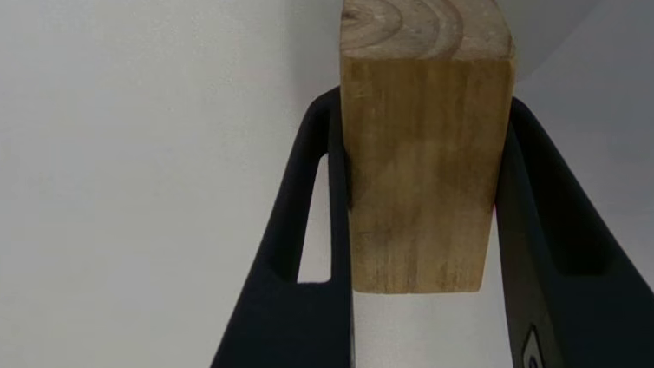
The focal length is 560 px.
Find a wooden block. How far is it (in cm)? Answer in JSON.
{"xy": [428, 48], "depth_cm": 9.4}
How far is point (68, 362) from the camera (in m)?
0.215
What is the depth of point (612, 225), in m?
0.144
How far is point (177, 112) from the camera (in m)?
0.143
